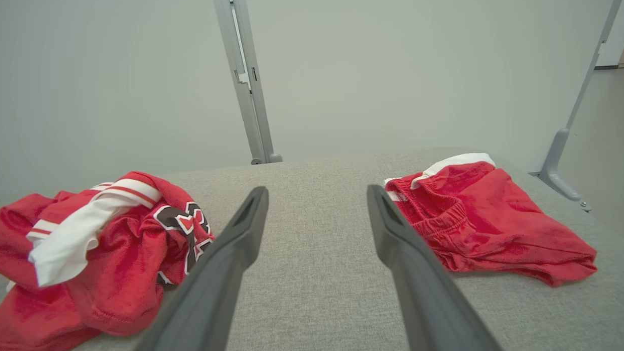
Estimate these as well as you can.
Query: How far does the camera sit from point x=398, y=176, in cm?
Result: Approximately 38.2 centimetres.
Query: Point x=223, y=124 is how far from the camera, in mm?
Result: Approximately 724 millimetres.
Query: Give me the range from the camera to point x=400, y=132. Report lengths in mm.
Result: Approximately 768 millimetres.
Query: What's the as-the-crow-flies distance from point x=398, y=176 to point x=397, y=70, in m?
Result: Approximately 0.426 metres.
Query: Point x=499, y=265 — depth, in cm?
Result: Approximately 21.6 centimetres.
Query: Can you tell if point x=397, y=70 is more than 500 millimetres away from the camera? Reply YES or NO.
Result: YES.
